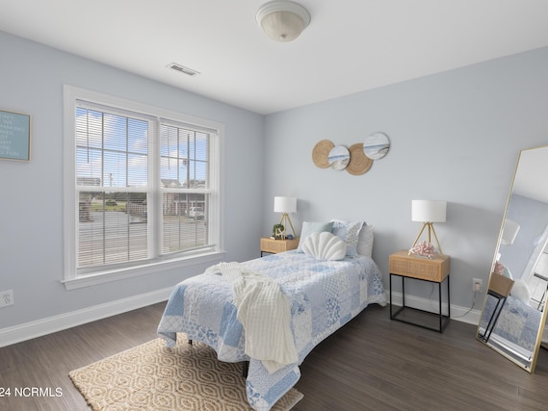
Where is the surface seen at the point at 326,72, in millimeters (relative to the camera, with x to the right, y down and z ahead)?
(559, -1416, 3022)

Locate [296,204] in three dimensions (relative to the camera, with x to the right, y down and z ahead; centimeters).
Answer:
(33, -1, 413)

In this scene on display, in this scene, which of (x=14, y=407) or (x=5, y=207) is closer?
(x=14, y=407)

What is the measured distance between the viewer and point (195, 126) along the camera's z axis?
12.6 feet

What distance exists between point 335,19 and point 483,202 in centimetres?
220

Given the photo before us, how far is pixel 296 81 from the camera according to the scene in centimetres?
328

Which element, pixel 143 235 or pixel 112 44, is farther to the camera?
pixel 143 235

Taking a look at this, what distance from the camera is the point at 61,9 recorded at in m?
2.11

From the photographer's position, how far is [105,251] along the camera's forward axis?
10.2ft

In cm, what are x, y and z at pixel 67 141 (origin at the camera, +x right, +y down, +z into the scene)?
(-194, -61, 278)

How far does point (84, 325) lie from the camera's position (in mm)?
2824

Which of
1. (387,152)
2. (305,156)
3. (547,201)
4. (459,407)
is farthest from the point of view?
(305,156)

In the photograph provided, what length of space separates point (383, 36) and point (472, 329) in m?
2.81

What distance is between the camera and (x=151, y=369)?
6.91ft

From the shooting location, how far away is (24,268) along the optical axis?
8.45ft

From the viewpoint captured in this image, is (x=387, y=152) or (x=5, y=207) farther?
(x=387, y=152)

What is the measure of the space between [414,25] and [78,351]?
370 cm

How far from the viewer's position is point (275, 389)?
1691 millimetres

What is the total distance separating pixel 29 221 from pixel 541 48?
4785 millimetres

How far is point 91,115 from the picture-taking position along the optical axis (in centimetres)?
299

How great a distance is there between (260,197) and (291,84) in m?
1.92

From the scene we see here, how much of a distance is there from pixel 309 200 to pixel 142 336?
2.59 meters

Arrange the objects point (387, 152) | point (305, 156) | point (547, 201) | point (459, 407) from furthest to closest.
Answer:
1. point (305, 156)
2. point (387, 152)
3. point (547, 201)
4. point (459, 407)
